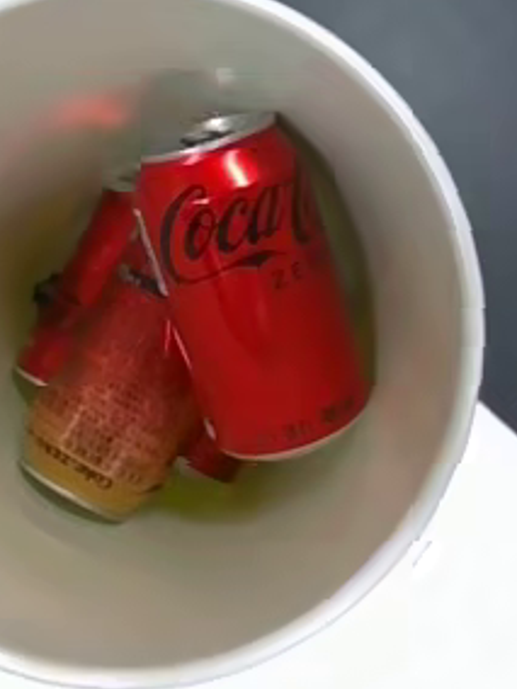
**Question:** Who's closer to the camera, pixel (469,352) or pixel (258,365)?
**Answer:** Pixel (469,352)

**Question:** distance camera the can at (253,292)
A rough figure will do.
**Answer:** Approximately 33 cm

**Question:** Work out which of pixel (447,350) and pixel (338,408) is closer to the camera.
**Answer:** Pixel (447,350)

